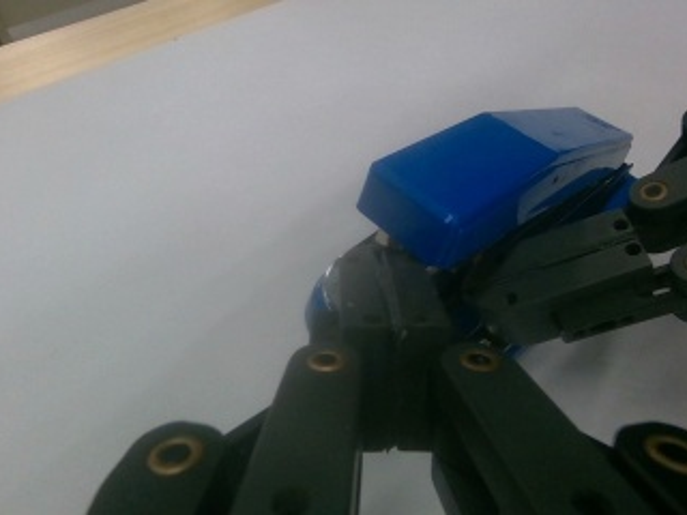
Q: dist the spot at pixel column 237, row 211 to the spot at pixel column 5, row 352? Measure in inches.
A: 3.4 in or so.
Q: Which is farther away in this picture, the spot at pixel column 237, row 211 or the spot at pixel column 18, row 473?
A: The spot at pixel column 237, row 211, it's more distant.
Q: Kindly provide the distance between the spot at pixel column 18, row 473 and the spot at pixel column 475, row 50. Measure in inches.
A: My estimate is 10.5 in.
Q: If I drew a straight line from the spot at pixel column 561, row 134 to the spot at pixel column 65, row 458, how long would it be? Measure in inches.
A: About 6.0 in, straight-line.
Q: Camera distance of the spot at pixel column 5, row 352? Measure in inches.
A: Somewhere near 5.4 in.
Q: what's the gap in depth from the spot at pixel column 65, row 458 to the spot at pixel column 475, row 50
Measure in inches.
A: I'd say 5.3 in.
